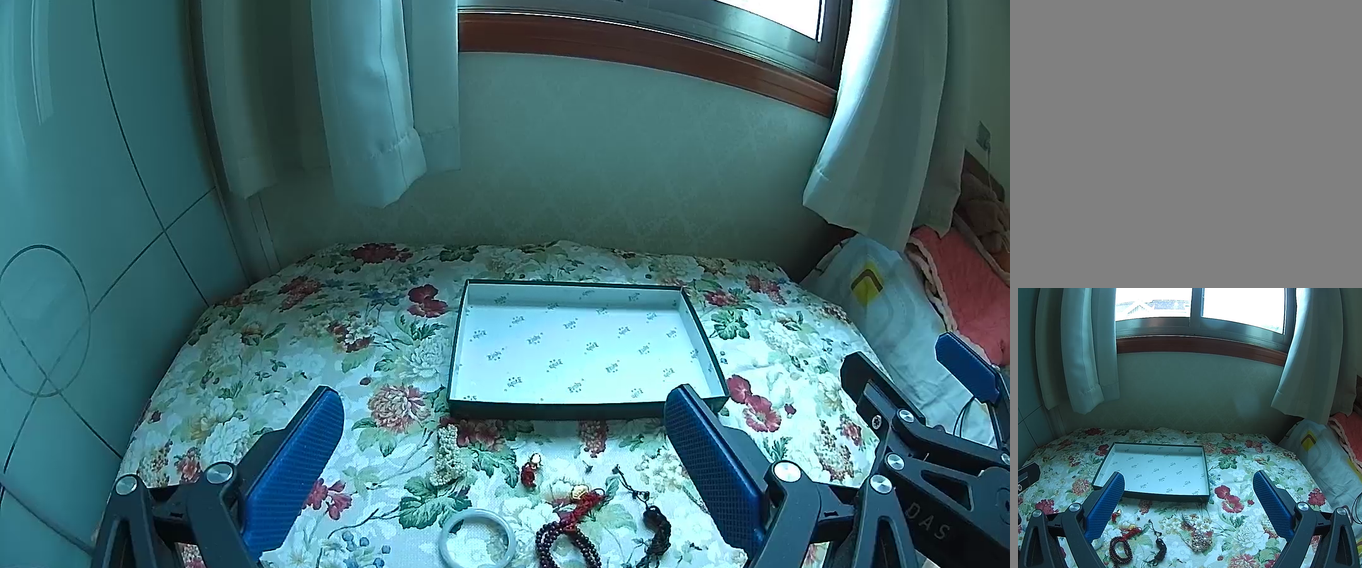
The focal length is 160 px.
Determine the distance from the pillow at x=1324, y=453 to the gold charm at x=1132, y=531. Answer in centimetres. Round it.
75
I'd like the distance from the camera to the jewelled brooch at x=1200, y=540. Answer in centimetres. Round it.
29
How far is it from the jewelled brooch at x=1200, y=540 over to the black tasselled pendant at x=1160, y=549? Answer in centimetres. Round it.
9
Point x=1277, y=389 and the shallow dark-rimmed tray at x=1150, y=495: distance? Answer in centimetres. Round it.
60
what is distance of the black tasselled pendant at x=1160, y=549 to the camera
Answer in centimetres. Round it.
26
Please tell me the depth of the gold charm at x=1132, y=531 as seen from the camera. Answer in centimetres. Round it.
29
